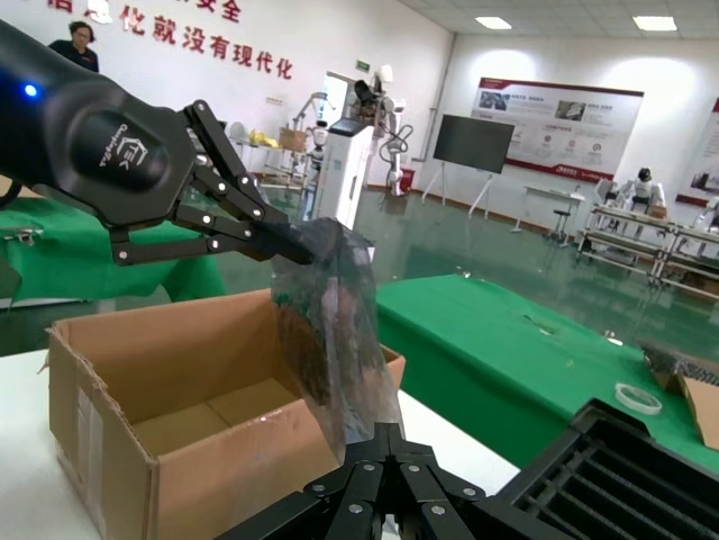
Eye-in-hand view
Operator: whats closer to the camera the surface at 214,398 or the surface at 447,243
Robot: The nearer one is the surface at 214,398.
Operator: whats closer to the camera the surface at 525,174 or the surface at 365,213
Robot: The nearer one is the surface at 365,213.
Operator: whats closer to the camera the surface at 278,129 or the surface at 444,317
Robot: The nearer one is the surface at 444,317.
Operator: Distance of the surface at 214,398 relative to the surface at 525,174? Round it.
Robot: Straight line: 24 feet.
